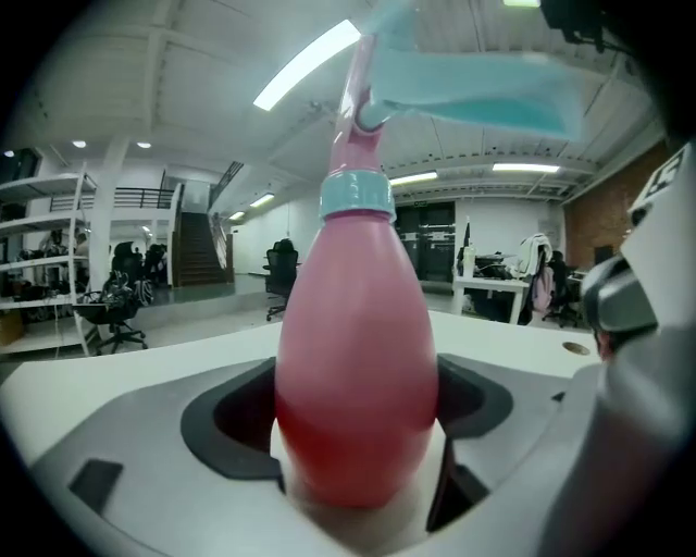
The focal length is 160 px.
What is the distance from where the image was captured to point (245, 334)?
281 millimetres

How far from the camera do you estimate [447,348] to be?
0.251 m

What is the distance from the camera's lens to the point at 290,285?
2204 millimetres

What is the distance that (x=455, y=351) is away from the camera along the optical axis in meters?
0.237

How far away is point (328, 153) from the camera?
2418 mm

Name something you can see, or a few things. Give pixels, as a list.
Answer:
- teal collar [356, 196]

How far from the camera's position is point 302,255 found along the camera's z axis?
368.1cm

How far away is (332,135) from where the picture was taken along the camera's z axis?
1.914 metres
